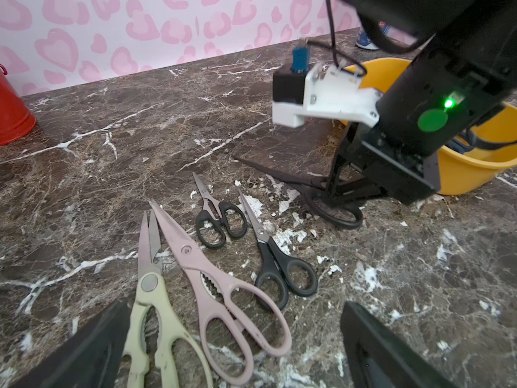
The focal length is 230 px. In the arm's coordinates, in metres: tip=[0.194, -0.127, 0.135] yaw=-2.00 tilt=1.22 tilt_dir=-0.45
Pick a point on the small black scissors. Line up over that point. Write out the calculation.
Small black scissors: at (206, 216)
Going straight down, the gripper lands at: (228, 361)
Error right in the image ≈ -0.029 m
Error up in the image ≈ 0.131 m
Image right, in the arm's axes = (cos(yaw), sin(yaw)) = (cos(-2.00), sin(-2.00)) = (-0.416, -0.909)
Image up, in the arm's axes = (-sin(yaw), cos(yaw)) = (0.909, -0.416)
Move = error right × image right + error up × image up = -0.029 × (-0.416, -0.909) + 0.131 × (0.909, -0.416) = (0.131, -0.028) m
New position = tip + move = (0.194, -0.127) + (0.131, -0.028) = (0.325, -0.155) m
Distance to move = √(0.131² + (-0.028)²) = 0.134 m
Lined up before the move (within 0.02 m)? 0.134 ≥ 0.02, so no
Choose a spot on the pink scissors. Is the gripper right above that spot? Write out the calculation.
Pink scissors: at (192, 260)
Going straight down, the gripper lands at: (228, 361)
Error right in the image ≈ -0.038 m
Error up in the image ≈ 0.078 m
Image right, in the arm's axes = (cos(yaw), sin(yaw)) = (cos(-2.00), sin(-2.00)) = (-0.416, -0.909)
Image up, in the arm's axes = (-sin(yaw), cos(yaw)) = (0.909, -0.416)
Move = error right × image right + error up × image up = -0.038 × (-0.416, -0.909) + 0.078 × (0.909, -0.416) = (0.087, 0.002) m
New position = tip + move = (0.194, -0.127) + (0.087, 0.002) = (0.281, -0.125) m
Distance to move = √(0.087² + 0.002²) = 0.087 m
Lined up (within 0.02 m)? 0.087 ≥ 0.02, so no
